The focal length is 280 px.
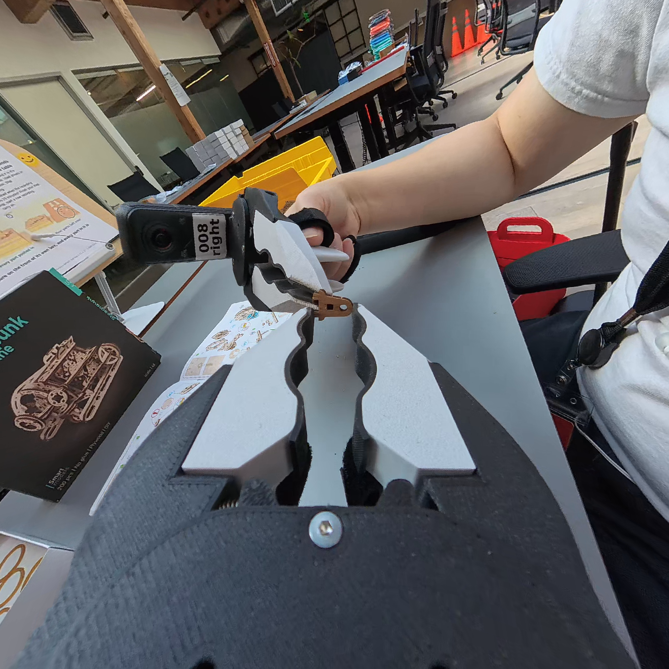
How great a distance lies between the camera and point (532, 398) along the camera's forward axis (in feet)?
0.607

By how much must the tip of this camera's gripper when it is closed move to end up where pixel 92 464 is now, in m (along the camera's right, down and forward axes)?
(-0.275, 0.163, 0.167)

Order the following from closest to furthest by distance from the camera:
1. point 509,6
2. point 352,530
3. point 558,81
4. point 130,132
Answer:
point 352,530, point 558,81, point 509,6, point 130,132

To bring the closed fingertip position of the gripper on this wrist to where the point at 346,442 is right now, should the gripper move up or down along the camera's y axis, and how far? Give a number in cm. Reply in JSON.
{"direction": "down", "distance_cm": 9.7}

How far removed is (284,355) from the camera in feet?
0.325

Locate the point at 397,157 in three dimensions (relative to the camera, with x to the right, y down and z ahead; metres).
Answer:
(0.150, -0.425, 0.674)

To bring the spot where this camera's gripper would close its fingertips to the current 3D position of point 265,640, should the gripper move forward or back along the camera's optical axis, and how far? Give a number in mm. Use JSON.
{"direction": "back", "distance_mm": 114}

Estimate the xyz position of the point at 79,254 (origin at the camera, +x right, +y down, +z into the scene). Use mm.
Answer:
(-421, -132, 465)

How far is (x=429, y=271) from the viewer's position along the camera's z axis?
31.9 cm

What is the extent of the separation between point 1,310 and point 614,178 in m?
1.147

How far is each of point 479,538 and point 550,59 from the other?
0.358 m

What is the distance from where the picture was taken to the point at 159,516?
0.056 metres

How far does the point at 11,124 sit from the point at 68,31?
184.6cm

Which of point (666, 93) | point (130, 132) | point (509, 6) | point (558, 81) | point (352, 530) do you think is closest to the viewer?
point (352, 530)

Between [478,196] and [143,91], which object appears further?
[143,91]

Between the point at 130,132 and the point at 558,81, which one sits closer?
the point at 558,81

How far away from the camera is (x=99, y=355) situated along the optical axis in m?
0.349

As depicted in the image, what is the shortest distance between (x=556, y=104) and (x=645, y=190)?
11.8 centimetres

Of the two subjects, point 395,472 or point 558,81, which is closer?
point 395,472

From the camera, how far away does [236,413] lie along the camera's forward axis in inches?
3.05

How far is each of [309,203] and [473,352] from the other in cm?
18.0

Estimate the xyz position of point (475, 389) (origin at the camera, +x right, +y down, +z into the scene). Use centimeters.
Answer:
(10.3, 4.0, 20.4)

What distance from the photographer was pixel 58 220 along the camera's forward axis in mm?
464

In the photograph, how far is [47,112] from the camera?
362.5cm

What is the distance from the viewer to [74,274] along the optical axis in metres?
0.439

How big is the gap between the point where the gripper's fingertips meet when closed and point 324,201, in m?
0.136

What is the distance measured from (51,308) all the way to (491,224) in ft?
6.086
